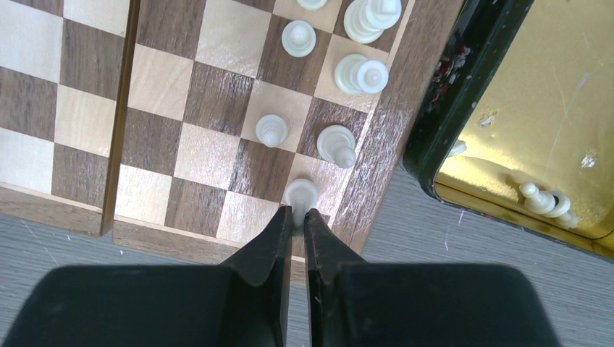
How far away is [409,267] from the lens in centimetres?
3.4

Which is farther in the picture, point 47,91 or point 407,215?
point 407,215

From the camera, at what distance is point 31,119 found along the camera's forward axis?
0.156 m

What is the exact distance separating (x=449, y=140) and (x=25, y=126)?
0.679 feet

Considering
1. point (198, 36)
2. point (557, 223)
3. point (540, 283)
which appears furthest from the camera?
point (540, 283)

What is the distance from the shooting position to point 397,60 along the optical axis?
15.4 cm

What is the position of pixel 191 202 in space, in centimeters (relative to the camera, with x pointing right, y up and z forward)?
(-6.2, -1.4, 17.3)

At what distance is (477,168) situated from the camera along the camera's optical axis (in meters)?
0.197

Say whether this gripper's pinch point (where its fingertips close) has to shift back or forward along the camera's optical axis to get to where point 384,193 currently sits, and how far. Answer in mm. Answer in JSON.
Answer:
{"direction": "forward", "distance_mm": 28}

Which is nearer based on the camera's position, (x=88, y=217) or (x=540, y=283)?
(x=88, y=217)

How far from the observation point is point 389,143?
0.168m

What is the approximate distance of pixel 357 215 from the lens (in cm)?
18.1

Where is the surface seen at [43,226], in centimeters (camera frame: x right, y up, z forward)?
(-17.1, -3.3, 20.4)

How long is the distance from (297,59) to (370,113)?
4.6 centimetres

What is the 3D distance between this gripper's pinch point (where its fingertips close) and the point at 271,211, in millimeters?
32

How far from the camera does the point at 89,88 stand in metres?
0.152

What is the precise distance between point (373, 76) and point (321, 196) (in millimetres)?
77

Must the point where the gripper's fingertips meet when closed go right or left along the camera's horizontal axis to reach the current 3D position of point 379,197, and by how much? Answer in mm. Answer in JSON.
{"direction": "right", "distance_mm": 47}

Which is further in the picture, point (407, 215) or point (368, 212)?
point (407, 215)

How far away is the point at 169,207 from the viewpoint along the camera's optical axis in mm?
173

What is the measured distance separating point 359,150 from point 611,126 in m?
0.162

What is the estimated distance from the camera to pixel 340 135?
0.512ft

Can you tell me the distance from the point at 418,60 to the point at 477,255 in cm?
15.1

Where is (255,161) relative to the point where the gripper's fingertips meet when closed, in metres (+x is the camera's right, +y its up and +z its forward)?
(-0.022, 0.026, 0.018)

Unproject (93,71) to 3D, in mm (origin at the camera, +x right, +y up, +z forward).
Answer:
(-101, 51, 150)

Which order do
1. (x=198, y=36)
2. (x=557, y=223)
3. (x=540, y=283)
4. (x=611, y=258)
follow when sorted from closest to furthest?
(x=198, y=36) → (x=611, y=258) → (x=557, y=223) → (x=540, y=283)

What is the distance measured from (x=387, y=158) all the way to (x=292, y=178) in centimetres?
5.3
